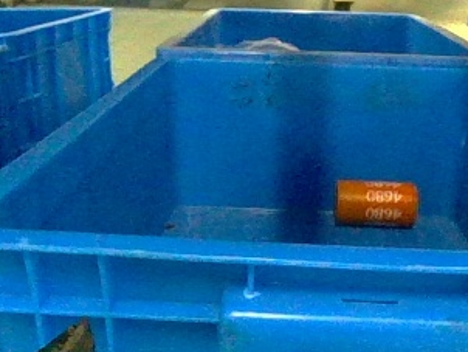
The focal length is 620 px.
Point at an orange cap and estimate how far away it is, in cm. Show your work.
Position in the image: (366, 203)
Edge pixels: (337, 202), (417, 205)
Apparent size = √((417 − 337)² + (205 − 202)²) = 80 px
Real size ≈ 7.8 cm
Distance = focal length × real size ÷ apparent size = 620 × 7.8 ÷ 80 = 60.5 cm
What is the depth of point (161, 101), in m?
0.56
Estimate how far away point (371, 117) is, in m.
0.61
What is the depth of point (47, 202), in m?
0.30
